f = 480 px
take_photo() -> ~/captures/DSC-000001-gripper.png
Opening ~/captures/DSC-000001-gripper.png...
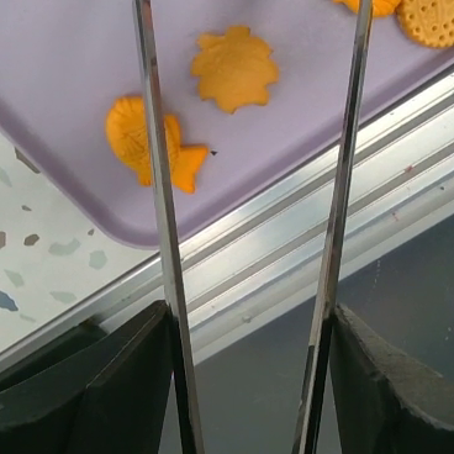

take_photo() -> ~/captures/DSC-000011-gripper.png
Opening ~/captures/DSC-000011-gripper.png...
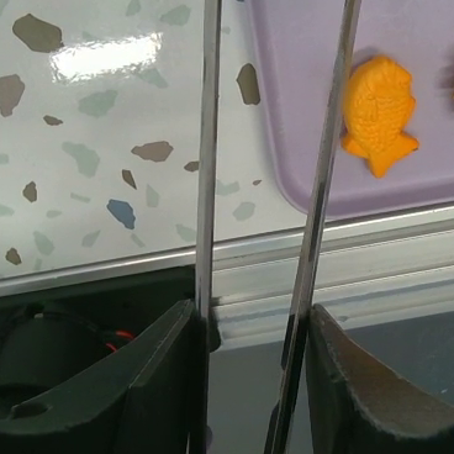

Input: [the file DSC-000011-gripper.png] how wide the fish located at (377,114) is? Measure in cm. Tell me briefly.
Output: I'd estimate 3.4 cm.
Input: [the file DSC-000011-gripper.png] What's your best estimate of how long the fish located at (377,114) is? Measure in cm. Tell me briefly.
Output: Roughly 6.3 cm.
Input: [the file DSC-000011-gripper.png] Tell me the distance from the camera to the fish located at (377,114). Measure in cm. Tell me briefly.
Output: Close to 23.1 cm.
